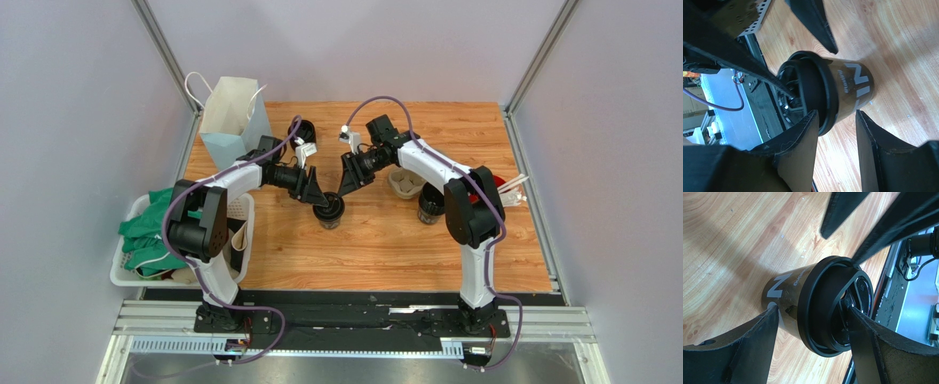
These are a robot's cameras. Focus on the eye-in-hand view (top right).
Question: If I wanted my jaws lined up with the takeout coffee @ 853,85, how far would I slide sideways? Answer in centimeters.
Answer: 1.8 cm right

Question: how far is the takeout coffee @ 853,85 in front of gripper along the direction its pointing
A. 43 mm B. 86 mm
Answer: A

